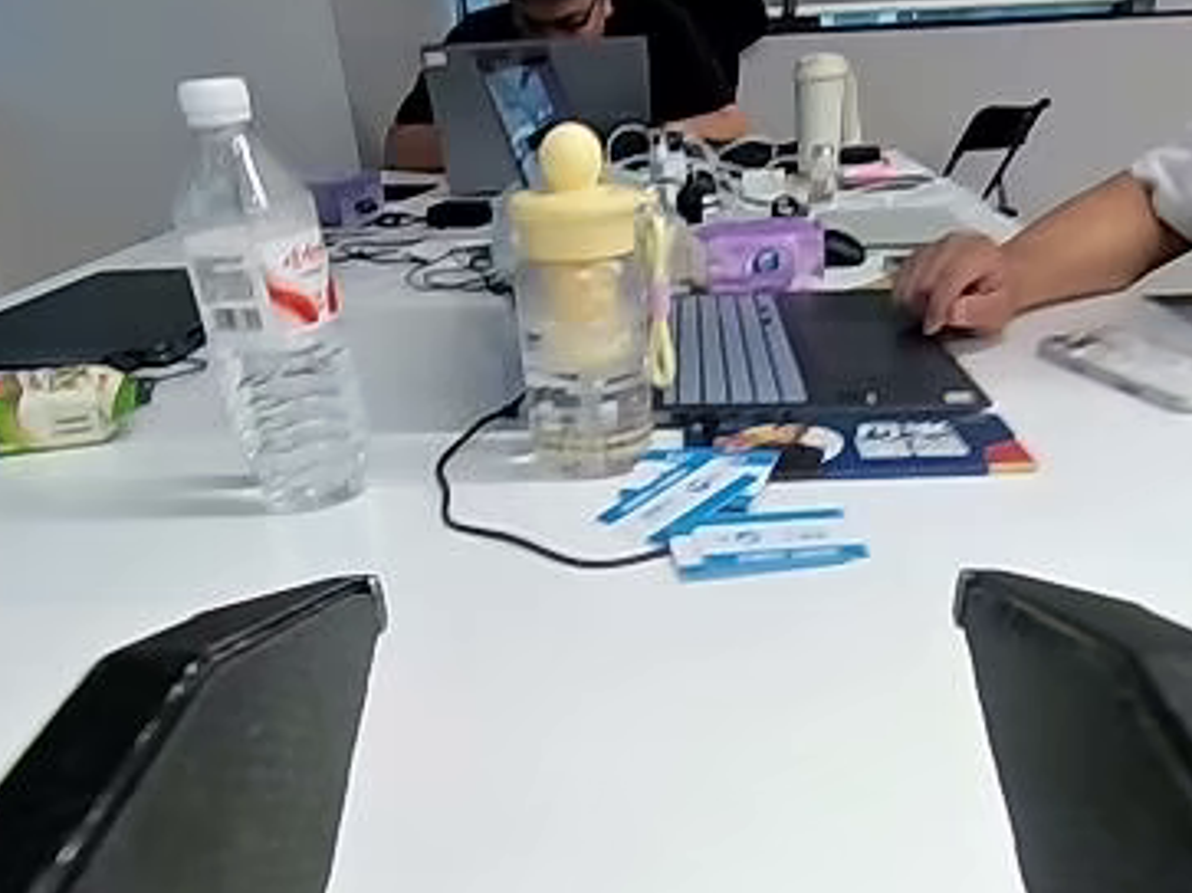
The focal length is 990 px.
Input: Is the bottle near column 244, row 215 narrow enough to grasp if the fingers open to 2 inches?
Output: no
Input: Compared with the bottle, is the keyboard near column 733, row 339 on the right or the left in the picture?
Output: right
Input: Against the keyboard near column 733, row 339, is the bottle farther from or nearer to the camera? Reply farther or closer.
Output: closer
